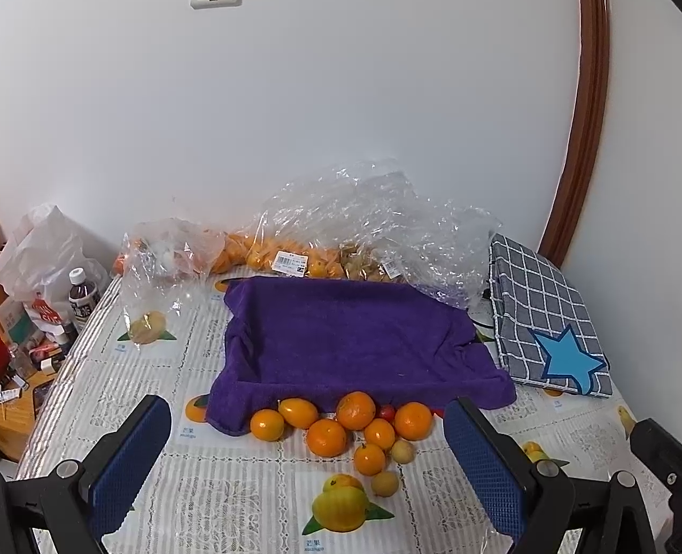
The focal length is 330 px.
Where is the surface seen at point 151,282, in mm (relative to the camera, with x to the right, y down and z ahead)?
(-279, 4, 430)

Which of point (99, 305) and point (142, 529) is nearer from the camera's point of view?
point (142, 529)

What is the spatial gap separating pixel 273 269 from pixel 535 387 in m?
0.468

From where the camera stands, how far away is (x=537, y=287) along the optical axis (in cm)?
55.4

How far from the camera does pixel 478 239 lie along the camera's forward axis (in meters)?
0.514

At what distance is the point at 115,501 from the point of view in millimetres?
55

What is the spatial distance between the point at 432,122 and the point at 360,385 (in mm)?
508

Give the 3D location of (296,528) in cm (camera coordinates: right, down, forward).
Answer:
(-3.4, 22.1, 22.7)

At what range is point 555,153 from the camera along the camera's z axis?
63.1cm

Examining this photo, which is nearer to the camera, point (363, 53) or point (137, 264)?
point (137, 264)

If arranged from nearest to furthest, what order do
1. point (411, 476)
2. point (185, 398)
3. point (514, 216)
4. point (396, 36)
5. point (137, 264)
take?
point (411, 476) < point (185, 398) < point (137, 264) < point (396, 36) < point (514, 216)

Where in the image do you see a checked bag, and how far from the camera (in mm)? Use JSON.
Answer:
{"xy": [549, 318], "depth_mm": 514}

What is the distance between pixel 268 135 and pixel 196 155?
0.140 meters

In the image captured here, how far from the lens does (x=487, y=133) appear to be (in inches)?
23.56

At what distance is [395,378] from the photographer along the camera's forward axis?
39.8cm

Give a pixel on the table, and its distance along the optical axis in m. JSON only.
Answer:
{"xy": [233, 510], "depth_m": 0.230}

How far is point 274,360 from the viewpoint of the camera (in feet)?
1.297

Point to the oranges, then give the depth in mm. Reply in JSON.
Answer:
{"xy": [327, 438], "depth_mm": 292}

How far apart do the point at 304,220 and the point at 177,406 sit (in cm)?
38.3

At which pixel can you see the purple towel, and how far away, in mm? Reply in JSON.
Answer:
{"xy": [345, 339], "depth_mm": 449}

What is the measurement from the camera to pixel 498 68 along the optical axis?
20.56 inches
